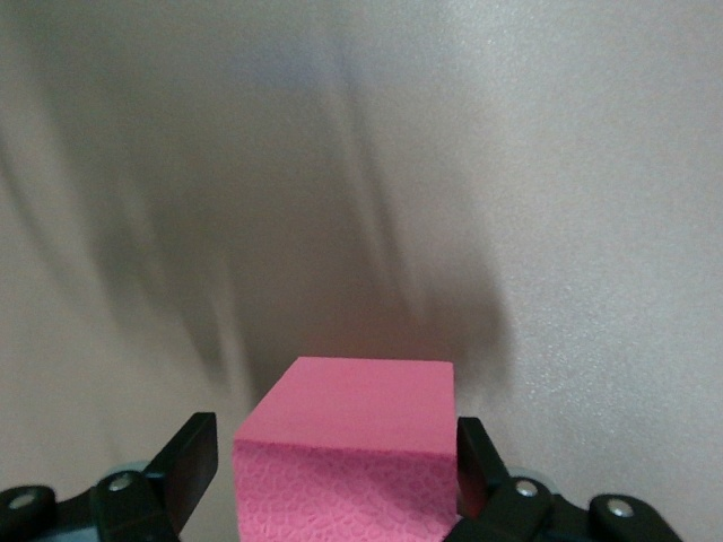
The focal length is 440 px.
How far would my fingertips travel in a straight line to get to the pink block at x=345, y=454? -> 5.7 centimetres
